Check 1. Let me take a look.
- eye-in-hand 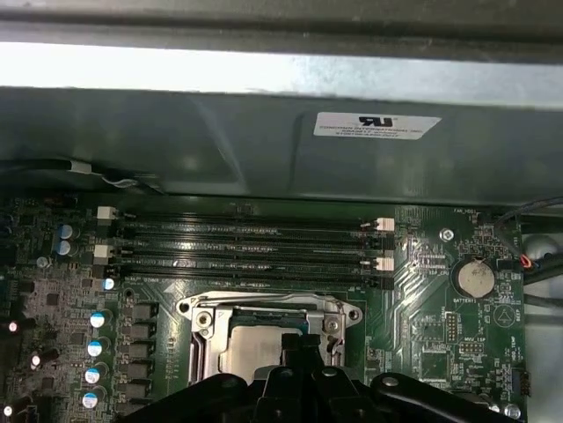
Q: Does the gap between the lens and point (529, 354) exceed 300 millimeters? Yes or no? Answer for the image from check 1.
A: no
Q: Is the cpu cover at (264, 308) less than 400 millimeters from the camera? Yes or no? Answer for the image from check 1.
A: yes
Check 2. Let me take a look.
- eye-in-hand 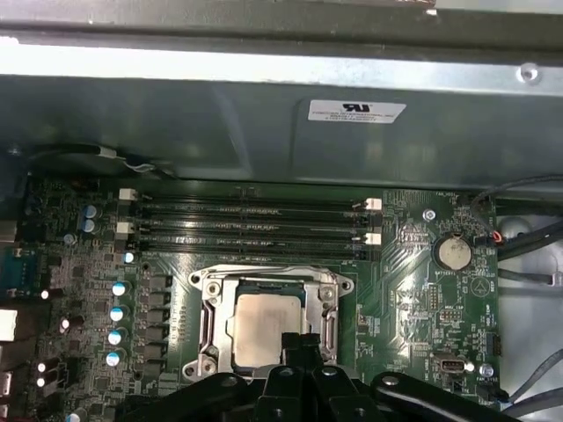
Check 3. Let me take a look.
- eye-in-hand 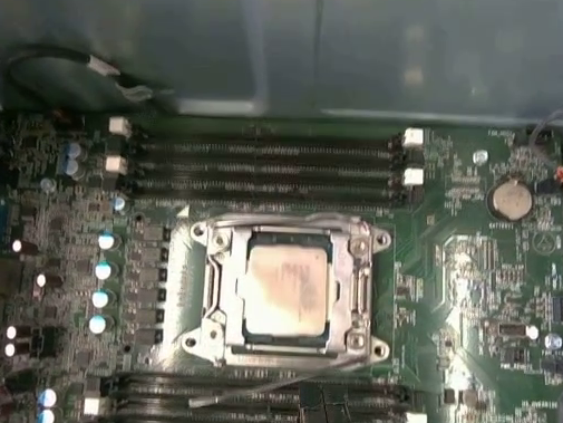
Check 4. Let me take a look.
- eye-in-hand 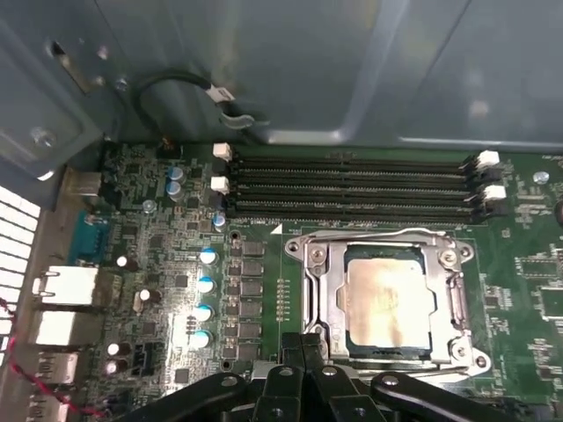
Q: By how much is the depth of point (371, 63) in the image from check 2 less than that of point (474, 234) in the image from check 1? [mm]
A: 122 millimeters
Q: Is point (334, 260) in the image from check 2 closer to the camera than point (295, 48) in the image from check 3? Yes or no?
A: no
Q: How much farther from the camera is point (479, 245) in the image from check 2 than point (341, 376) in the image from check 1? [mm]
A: 107 millimeters
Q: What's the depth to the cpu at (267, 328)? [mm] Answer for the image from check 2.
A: 207 millimeters
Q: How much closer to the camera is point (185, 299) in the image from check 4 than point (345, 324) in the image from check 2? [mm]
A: 34 millimeters
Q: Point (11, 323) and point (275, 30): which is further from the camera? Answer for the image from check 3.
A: point (11, 323)
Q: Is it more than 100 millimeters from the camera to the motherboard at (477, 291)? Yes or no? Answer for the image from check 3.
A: yes
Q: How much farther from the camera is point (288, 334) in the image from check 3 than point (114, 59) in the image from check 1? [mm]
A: 158 millimeters
